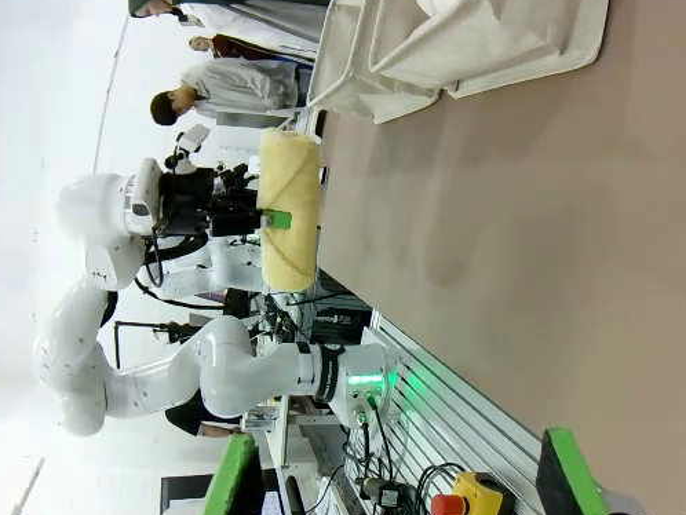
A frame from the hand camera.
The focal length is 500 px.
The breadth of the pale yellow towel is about 0.080 metres.
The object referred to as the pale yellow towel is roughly 0.212 metres long.
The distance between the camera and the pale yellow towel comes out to 0.624 metres.
